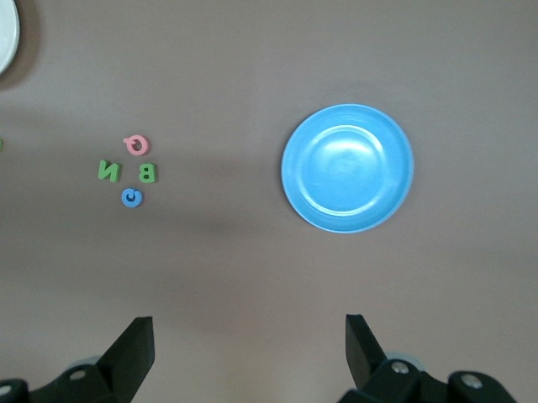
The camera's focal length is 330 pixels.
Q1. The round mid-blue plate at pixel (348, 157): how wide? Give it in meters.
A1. 0.199

